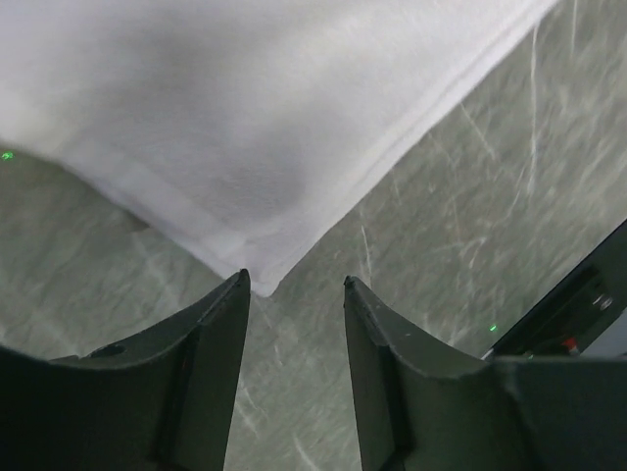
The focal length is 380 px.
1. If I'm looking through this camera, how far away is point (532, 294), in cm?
32.5 cm
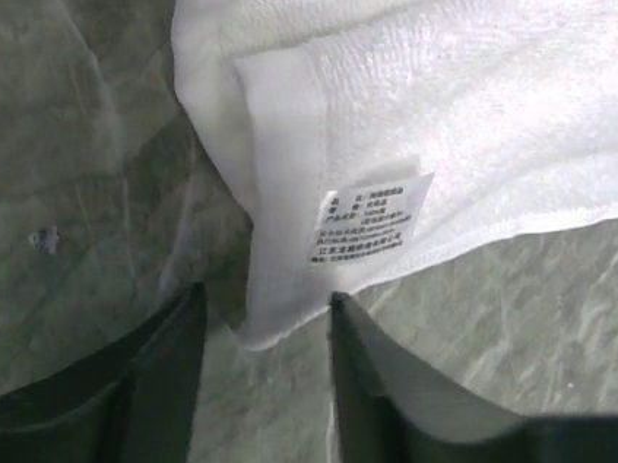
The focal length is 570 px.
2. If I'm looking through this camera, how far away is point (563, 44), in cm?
15.3 cm
